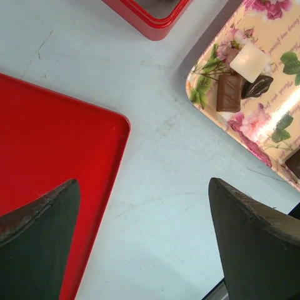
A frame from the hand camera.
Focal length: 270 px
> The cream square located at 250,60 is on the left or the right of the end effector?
Right
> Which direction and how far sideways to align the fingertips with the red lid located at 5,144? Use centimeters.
14.4 cm left
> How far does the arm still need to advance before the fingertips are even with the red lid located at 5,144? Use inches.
3.9 in
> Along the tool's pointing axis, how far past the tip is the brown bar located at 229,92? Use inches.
4.7 in
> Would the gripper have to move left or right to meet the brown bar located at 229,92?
Right
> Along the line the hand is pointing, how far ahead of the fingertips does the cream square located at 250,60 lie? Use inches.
5.3 in
